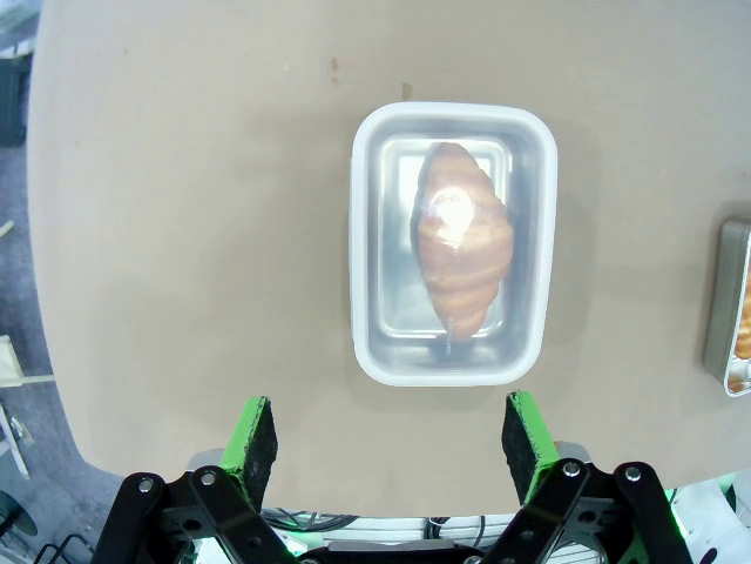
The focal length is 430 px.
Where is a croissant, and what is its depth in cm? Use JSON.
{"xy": [462, 234], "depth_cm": 28.0}
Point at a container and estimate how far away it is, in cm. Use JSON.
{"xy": [405, 347], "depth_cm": 35.1}
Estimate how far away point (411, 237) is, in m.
0.327
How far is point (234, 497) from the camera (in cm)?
8.2
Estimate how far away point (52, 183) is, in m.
0.318
